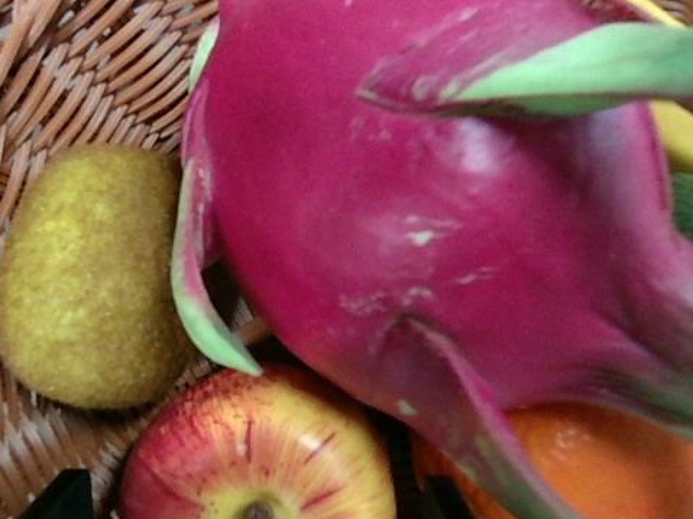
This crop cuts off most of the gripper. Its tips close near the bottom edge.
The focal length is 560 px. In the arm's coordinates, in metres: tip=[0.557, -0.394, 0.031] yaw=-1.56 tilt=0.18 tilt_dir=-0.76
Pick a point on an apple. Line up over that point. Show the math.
Apple: at (258, 498)
Spot straight below the gripper: (258, 507)
Error right in the picture ≈ -0.002 m
Error up in the picture ≈ 0.016 m
Picture right, in the arm's axes = (cos(yaw), sin(yaw)) = (cos(-1.56), sin(-1.56)) = (0.011, -1.000)
Picture up, in the arm's axes = (-sin(yaw), cos(yaw)) = (1.000, 0.011)
Move = error right × picture right + error up × picture up = -0.002 × (0.011, -1.000) + 0.016 × (1.000, 0.011) = (0.016, 0.002) m
Goal = tip + move = (0.557, -0.394) + (0.016, 0.002) = (0.573, -0.392) m
Length of the move = √(0.016² + 0.002²) = 0.016 m
Lined up before the move (within 0.02 m)? 0.016 < 0.02, so yes
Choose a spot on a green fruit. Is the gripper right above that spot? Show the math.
Green fruit: at (84, 324)
Spot straight below the gripper: (258, 507)
Error right in the picture ≈ -0.039 m
Error up in the picture ≈ 0.055 m
Picture right, in the arm's axes = (cos(yaw), sin(yaw)) = (cos(-1.56), sin(-1.56)) = (0.011, -1.000)
Picture up, in the arm's axes = (-sin(yaw), cos(yaw)) = (1.000, 0.011)
Move = error right × picture right + error up × picture up = -0.039 × (0.011, -1.000) + 0.055 × (1.000, 0.011) = (0.055, 0.040) m
Goal = tip + move = (0.557, -0.394) + (0.055, 0.040) = (0.612, -0.354) m
Length of the move = √(0.055² + 0.040²) = 0.068 m
Lined up (within 0.02 m)? 0.068 ≥ 0.02, so no
